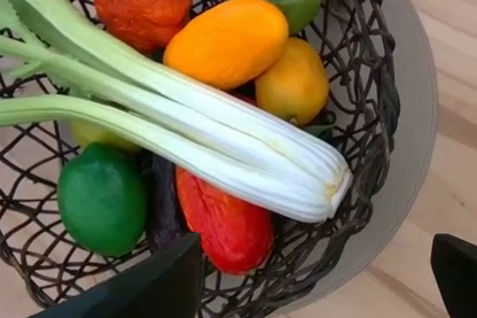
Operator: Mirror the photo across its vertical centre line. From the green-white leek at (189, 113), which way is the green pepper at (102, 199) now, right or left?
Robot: Right
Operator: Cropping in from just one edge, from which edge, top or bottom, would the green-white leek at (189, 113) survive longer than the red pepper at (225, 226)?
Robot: Bottom
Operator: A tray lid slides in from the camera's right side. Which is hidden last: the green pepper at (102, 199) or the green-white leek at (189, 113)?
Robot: The green pepper
